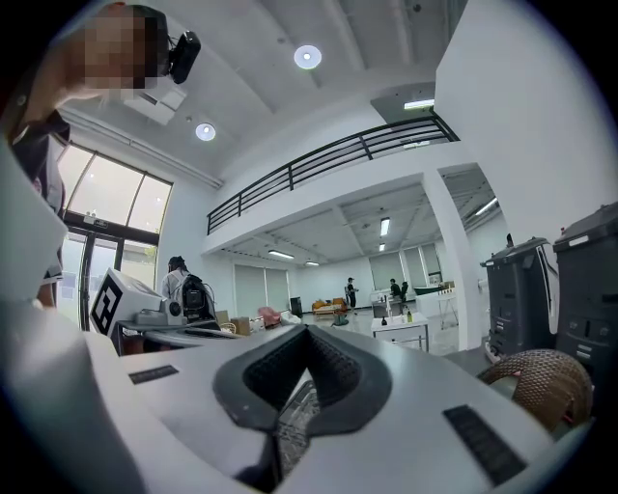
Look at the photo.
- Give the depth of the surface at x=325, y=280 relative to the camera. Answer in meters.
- roughly 5.92 meters
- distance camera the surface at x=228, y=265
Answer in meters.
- roughly 4.06 meters
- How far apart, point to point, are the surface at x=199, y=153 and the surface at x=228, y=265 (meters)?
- roughly 3.59 meters
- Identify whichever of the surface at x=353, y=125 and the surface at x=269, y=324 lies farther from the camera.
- the surface at x=269, y=324
